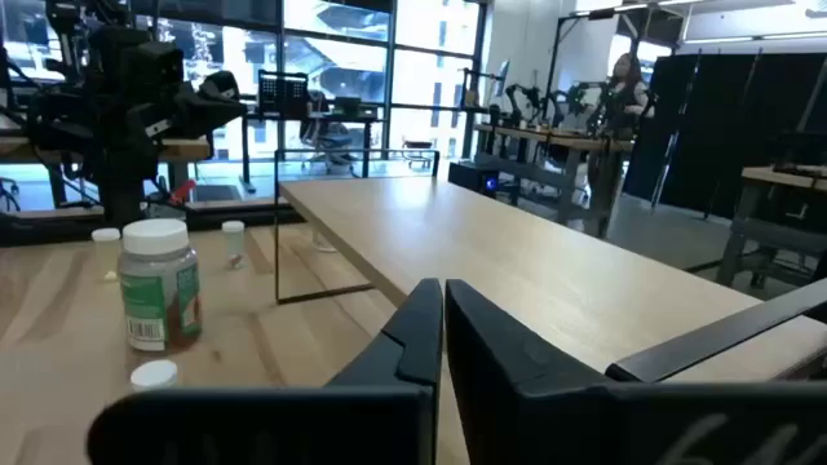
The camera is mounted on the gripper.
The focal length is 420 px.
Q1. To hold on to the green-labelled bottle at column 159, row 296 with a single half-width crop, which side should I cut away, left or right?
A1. Right

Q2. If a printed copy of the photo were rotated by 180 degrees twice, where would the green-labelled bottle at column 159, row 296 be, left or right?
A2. Left

